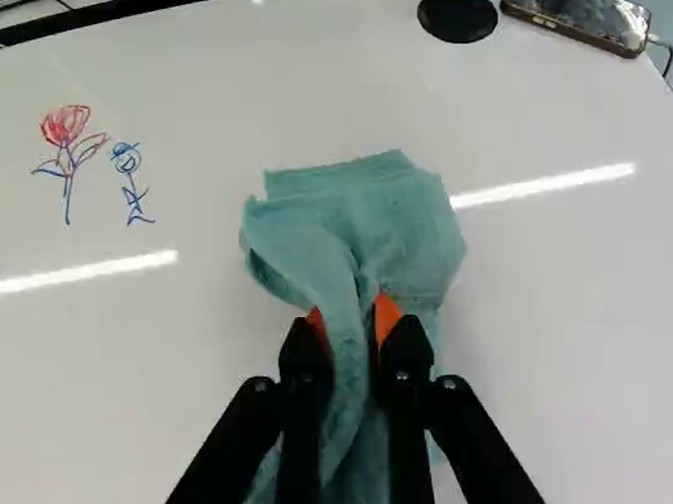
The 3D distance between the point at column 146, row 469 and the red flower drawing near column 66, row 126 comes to 0.333 metres.
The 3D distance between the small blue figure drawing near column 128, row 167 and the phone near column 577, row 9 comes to 0.506 metres.
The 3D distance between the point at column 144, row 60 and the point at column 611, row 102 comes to 0.498 metres.
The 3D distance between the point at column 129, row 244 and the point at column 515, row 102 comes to 0.393 metres.
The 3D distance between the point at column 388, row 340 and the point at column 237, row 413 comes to 0.064 metres.
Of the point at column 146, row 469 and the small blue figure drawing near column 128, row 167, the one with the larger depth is the small blue figure drawing near column 128, row 167.
